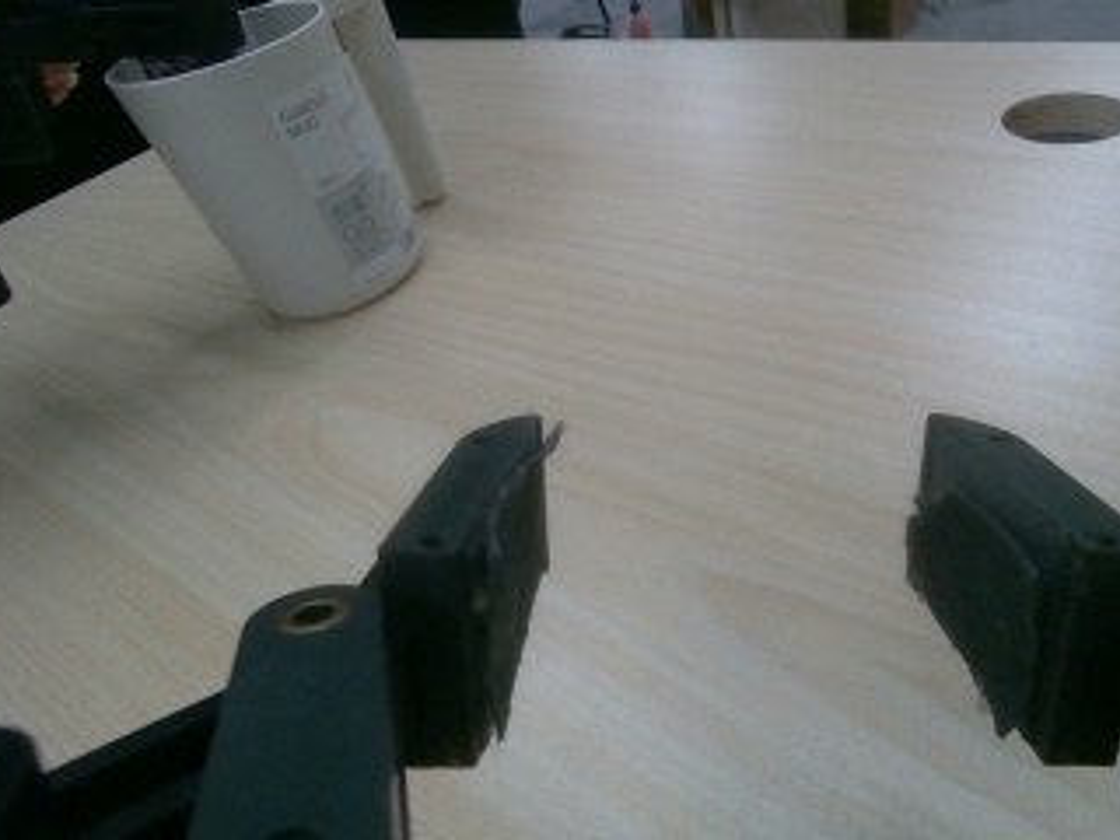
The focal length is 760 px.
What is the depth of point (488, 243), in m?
0.326
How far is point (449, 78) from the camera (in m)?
0.501
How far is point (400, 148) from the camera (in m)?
0.338
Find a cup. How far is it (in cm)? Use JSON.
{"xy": [299, 166], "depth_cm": 26.3}
